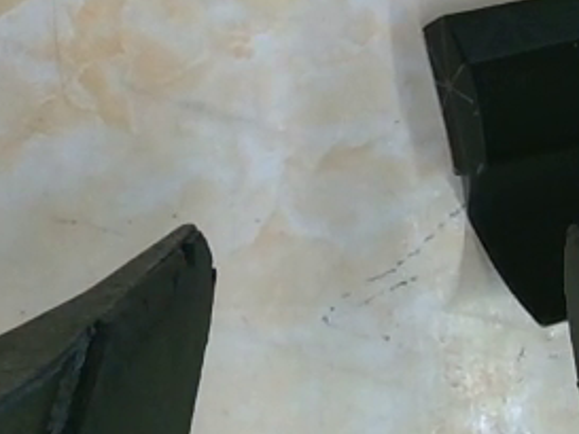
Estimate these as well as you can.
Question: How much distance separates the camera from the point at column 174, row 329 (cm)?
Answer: 12.9cm

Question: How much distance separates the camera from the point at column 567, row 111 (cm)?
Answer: 27.9cm

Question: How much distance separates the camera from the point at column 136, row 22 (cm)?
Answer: 26.3cm

